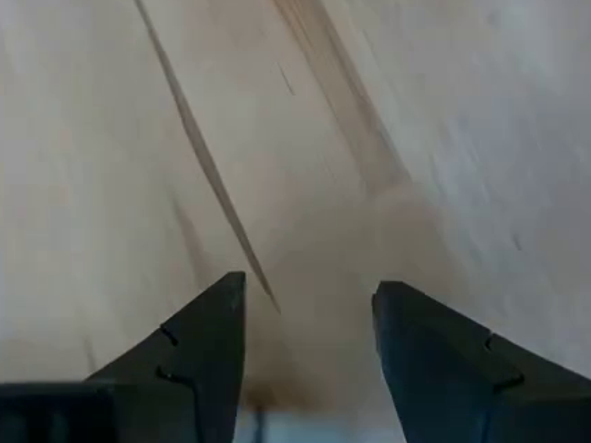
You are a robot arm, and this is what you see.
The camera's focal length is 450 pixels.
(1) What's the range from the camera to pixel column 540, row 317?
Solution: Estimated at 114 mm.
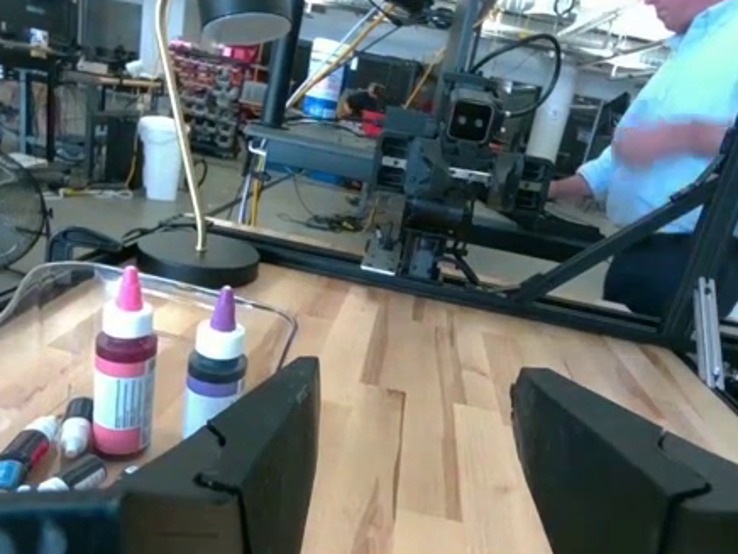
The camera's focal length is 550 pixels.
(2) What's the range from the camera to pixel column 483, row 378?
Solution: Estimated at 567 mm.
